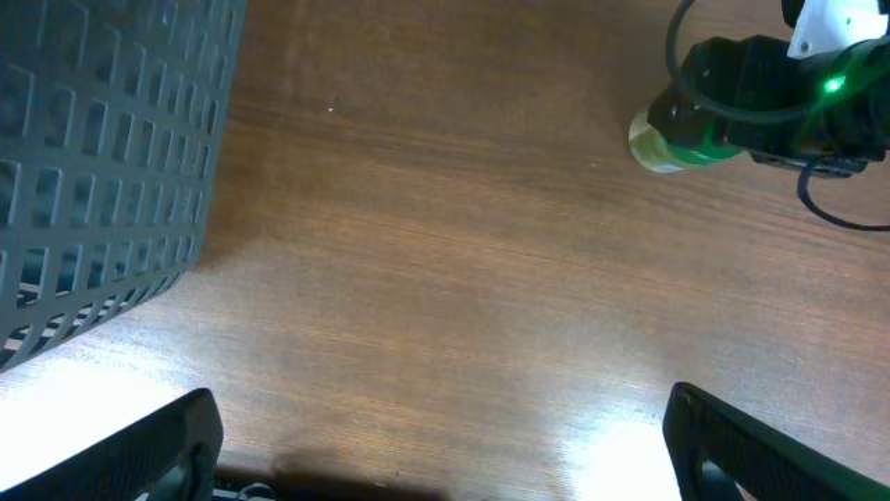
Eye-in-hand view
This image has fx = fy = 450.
From this vantage point, how far off is the dark grey perforated basket at (118, 64)? Tell me briefly.
=> Its depth is about 22.9 centimeters.
How big is the sideways gap from the hand to the dark grey perforated basket at (118, 64), and which way? Tell me briefly.
=> Should be 16.8 centimeters left.
Quick one: in the hand's frame, is the dark grey perforated basket at (118, 64) up or down from the tool line, and how far? Tell me briefly.
=> The dark grey perforated basket at (118, 64) is 5.7 centimeters up.
